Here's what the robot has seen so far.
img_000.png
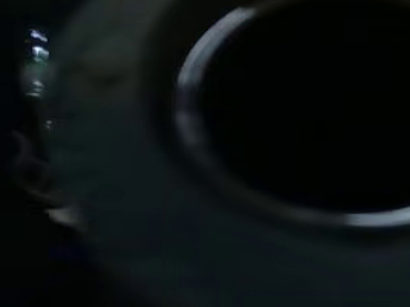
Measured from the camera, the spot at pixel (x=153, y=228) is four centimetres away.
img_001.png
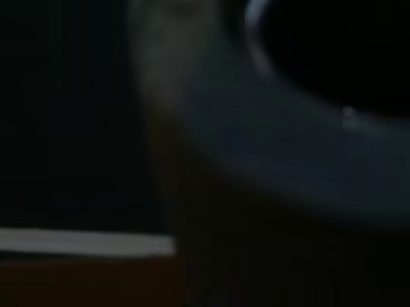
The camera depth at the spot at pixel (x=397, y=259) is four centimetres.
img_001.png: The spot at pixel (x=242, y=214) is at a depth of four centimetres.
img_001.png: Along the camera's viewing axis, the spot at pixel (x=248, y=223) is four centimetres out.
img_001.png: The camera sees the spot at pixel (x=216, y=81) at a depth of four centimetres.
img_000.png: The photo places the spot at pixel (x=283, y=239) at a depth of four centimetres.
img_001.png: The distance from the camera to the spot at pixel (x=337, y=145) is four centimetres.
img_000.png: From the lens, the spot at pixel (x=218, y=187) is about four centimetres away.
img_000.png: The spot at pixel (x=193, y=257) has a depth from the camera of four centimetres.
